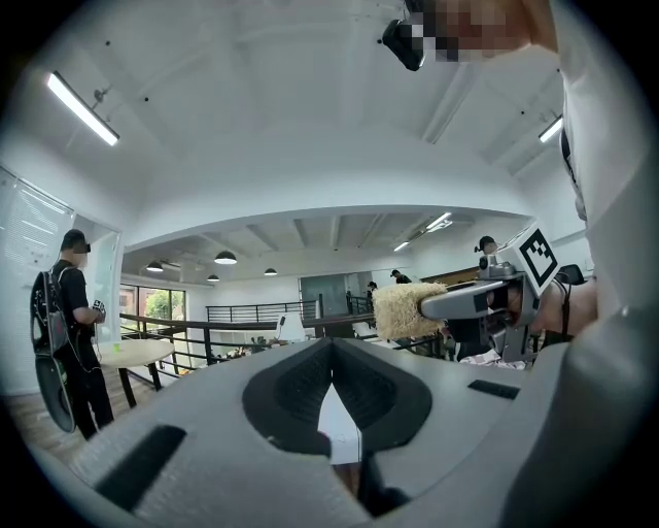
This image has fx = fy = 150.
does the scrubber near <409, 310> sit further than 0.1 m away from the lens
yes
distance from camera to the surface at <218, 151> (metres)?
1.83 m
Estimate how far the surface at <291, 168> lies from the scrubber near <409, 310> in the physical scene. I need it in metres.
2.10 m
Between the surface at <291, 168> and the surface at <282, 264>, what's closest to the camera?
the surface at <291, 168>
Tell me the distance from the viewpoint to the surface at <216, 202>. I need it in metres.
1.67 m
